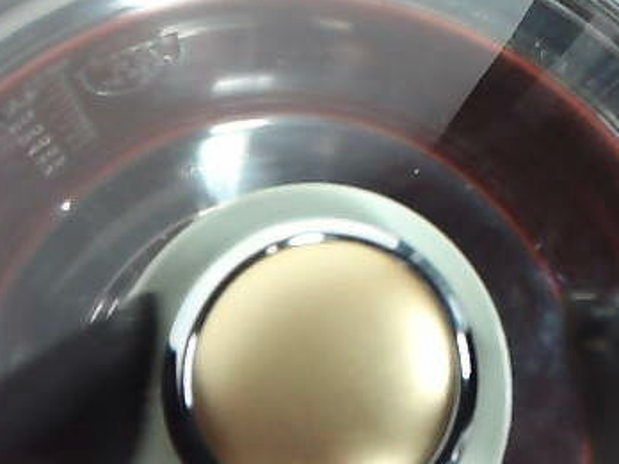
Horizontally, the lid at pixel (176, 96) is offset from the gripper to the left.
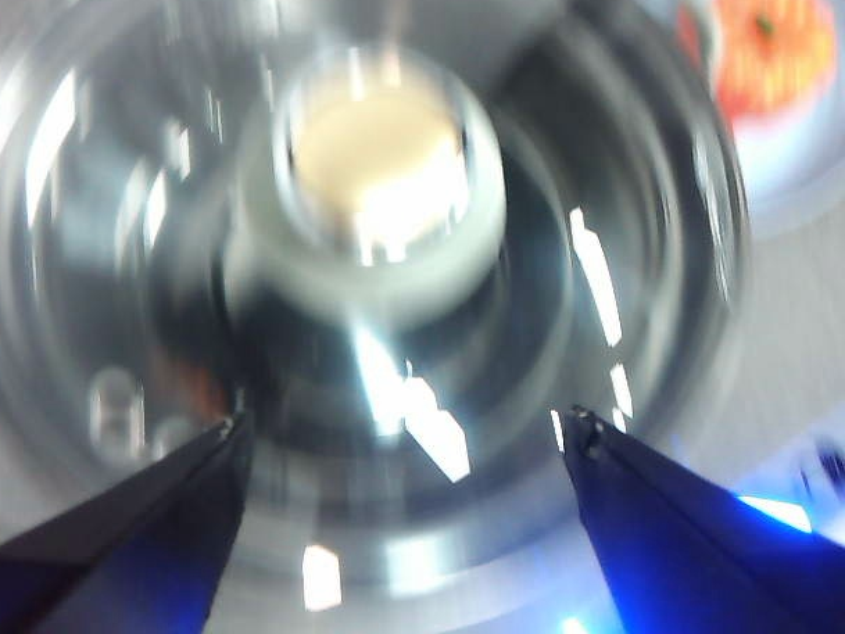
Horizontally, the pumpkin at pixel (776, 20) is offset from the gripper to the right.
